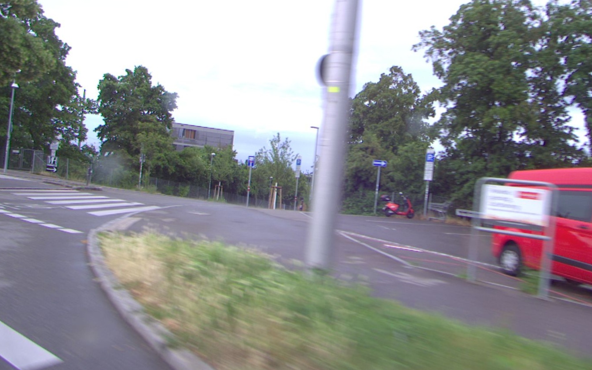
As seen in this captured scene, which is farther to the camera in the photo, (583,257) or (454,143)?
(454,143)

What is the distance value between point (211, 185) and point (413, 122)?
29180 millimetres

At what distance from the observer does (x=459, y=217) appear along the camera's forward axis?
2084 cm

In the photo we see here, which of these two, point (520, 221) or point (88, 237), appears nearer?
point (520, 221)

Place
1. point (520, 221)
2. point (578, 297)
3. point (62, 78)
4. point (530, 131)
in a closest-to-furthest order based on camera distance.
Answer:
point (520, 221) → point (578, 297) → point (530, 131) → point (62, 78)

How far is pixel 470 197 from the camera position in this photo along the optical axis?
68.0 ft

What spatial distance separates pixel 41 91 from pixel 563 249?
36.6 metres

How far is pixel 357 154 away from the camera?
82.5 feet

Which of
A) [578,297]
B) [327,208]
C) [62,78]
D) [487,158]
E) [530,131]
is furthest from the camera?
[62,78]

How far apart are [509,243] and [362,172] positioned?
16.0 metres

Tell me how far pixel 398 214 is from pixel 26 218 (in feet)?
53.9

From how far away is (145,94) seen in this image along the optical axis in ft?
160

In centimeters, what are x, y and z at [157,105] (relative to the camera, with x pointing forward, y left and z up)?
(4794, 1466, 814)

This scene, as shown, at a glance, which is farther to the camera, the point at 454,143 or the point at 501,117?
the point at 454,143

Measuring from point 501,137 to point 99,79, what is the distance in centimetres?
4092

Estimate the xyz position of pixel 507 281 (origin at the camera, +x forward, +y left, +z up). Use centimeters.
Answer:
(793, -406, -178)

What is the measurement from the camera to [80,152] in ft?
149

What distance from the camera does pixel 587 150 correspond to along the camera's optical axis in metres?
19.2

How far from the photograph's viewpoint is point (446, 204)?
834 inches

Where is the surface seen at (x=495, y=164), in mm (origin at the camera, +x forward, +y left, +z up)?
(20059, -9699, 970)

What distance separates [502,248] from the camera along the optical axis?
9277 mm

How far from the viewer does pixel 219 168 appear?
1933 inches

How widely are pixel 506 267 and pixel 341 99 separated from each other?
6.26m
